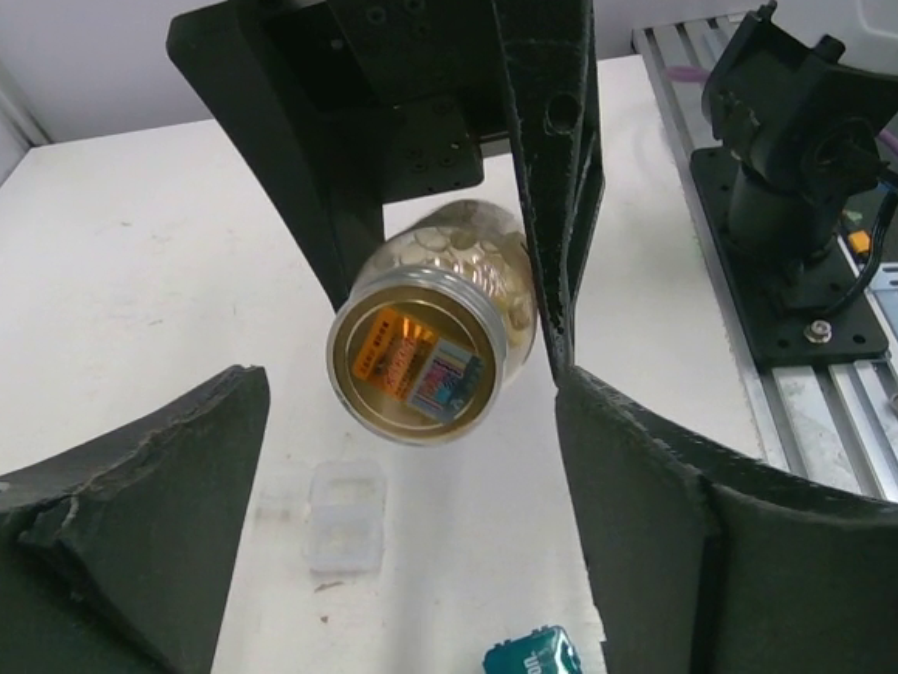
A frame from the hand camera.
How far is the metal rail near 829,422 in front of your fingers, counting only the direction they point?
82 millimetres

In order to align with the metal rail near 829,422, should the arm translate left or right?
right

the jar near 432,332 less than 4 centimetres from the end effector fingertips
yep

